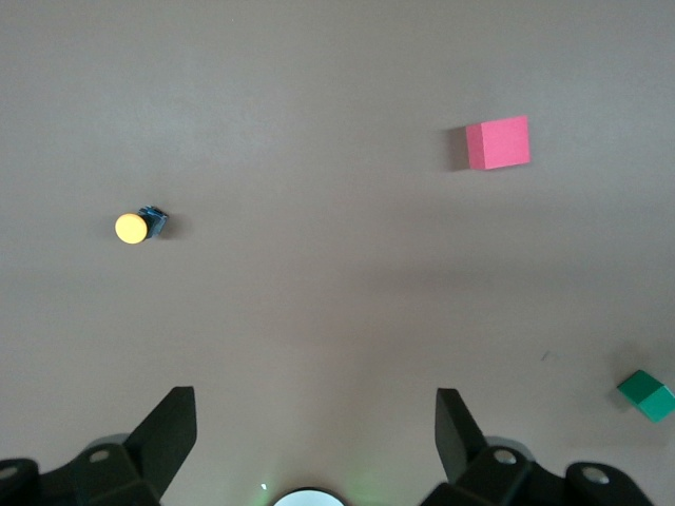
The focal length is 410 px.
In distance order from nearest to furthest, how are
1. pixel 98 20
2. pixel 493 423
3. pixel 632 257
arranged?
pixel 98 20 → pixel 632 257 → pixel 493 423

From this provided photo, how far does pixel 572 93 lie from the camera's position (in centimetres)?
56.2

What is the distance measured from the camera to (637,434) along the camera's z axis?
0.70 metres

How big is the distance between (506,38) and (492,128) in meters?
0.14

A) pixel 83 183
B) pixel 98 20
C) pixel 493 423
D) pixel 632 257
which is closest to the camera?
pixel 98 20

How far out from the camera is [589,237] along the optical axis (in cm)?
61.2

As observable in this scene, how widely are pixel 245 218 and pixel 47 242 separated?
290 millimetres

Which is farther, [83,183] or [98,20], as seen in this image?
[83,183]

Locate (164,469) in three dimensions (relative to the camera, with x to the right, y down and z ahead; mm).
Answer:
(-56, 67, 129)

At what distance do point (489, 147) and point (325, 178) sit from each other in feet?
0.73

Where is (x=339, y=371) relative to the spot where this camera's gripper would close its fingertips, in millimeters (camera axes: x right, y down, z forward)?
(7, 120, 488)

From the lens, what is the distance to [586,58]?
55.1 centimetres

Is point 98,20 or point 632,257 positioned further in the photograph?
point 632,257

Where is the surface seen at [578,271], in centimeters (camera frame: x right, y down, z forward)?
(36.5, 2.1, 62.4)

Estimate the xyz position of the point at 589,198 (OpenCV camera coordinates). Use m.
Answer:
(0.366, -0.087, 0.598)

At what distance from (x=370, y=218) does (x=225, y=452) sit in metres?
0.46

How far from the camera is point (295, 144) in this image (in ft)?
1.86

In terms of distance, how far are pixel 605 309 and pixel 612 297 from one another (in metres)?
0.02

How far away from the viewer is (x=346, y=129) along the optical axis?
565mm

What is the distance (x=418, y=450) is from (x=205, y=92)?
651 millimetres

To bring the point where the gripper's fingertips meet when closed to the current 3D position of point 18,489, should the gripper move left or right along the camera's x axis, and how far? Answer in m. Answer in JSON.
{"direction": "left", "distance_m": 0.064}

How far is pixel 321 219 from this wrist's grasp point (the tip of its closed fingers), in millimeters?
445

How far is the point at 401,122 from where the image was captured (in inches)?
22.22

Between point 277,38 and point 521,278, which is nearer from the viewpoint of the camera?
point 277,38

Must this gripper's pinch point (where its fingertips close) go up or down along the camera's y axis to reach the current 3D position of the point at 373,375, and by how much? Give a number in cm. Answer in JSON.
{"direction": "down", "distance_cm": 12.8}

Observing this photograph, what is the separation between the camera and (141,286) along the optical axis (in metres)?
0.61

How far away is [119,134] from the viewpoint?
0.56 metres
